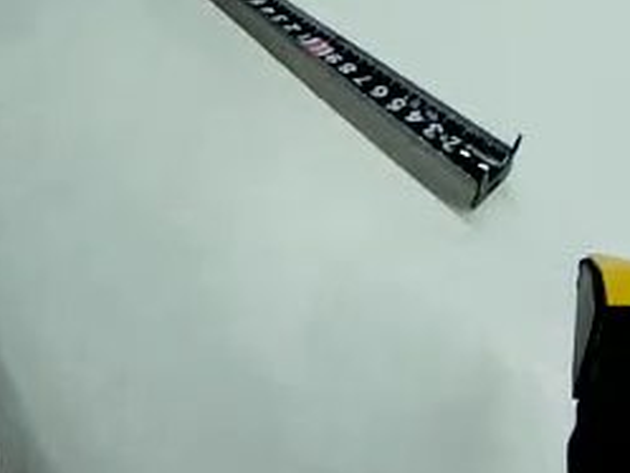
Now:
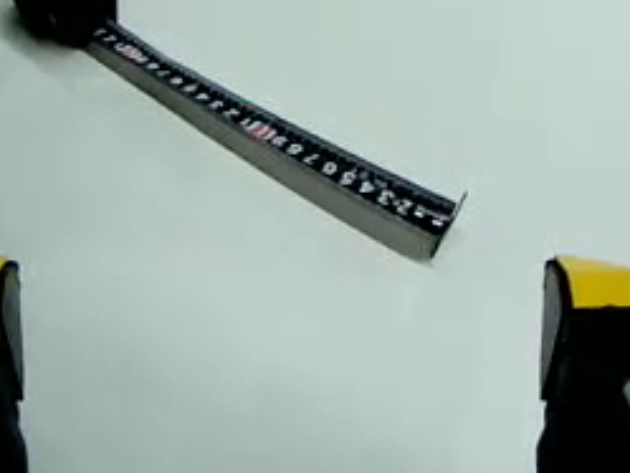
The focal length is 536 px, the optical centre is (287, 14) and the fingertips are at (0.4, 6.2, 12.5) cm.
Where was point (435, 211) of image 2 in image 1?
[485, 153]
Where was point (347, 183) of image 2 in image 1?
[395, 110]
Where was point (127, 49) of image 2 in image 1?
out of view
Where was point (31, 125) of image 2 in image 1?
[99, 25]
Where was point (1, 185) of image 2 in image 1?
[62, 87]
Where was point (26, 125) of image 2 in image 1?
[95, 25]
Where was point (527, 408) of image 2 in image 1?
[559, 395]
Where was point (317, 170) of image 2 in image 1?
[366, 93]
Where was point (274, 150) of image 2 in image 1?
[327, 67]
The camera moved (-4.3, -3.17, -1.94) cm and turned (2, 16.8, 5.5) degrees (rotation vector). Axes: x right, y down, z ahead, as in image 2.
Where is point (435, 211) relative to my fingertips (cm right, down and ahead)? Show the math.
In image 1: (485, 153)
Lens distortion: noticeable, but triangulation still works here
With the camera's turn undone = (485, 153) rotated by (-2, -16.8, -5.5) degrees = (333, 152)
Disparity in x = 333 - 435 = -102 px
Pixels from centre = 333 - 287 = 46 px
Depth = (focal length * move right - pixels from centre * move ahead) / disparity = (536 * (-4.3) - 46 * (-1.94)) / (-102) = (-2304.8 - (-89.24)) / (-102) = -2215.56 / (-102) = 21.7 cm
Right of the camera ~ 6.5 cm
Down from the camera ~ 8.6 cm
Offset = (right, down, depth) - fingertips = (6.5, 8.6, 21.7) - (0.4, 6.2, 12.5) = (6.1, 2.4, 9.2) cm
Between the fingers? no
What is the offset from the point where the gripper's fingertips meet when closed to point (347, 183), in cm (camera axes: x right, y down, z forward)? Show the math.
In image 1: (395, 110)
Lens distortion: small
With the camera's turn undone = (395, 110) rotated by (-2, -16.8, -5.5) degrees = (246, 124)
Disparity in x = 246 - 347 = -101 px
Pixels from centre = 246 - 287 = -41 px
Depth = (focal length * move right - pixels from centre * move ahead) / disparity = (536 * (-4.3) - (-41) * (-1.94)) / (-101) = (-2304.8 - 79.54) / (-101) = -2384.34 / (-101) = 23.6 cm
Right of the camera ~ 2.8 cm
Down from the camera ~ 7.7 cm
Offset = (right, down, depth) - fingertips = (2.8, 7.7, 23.6) - (0.4, 6.2, 12.5) = (2.4, 1.5, 11.1) cm
Between the fingers? no
